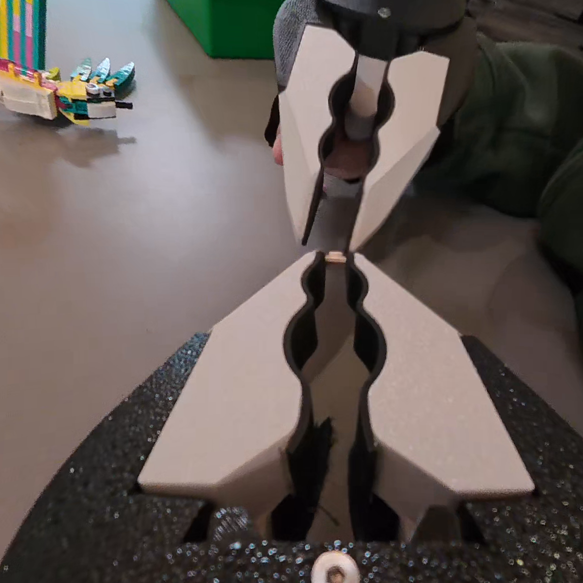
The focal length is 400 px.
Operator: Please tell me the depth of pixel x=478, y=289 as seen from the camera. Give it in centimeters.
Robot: 24.6 cm
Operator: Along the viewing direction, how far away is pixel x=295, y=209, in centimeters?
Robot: 15.5 cm
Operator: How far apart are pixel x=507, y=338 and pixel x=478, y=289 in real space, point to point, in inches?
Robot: 1.5 in
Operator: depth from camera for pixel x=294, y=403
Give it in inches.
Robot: 3.1 in
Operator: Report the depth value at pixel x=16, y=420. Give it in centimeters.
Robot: 16.2 cm
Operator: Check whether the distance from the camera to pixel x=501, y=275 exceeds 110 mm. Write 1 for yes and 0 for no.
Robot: 1
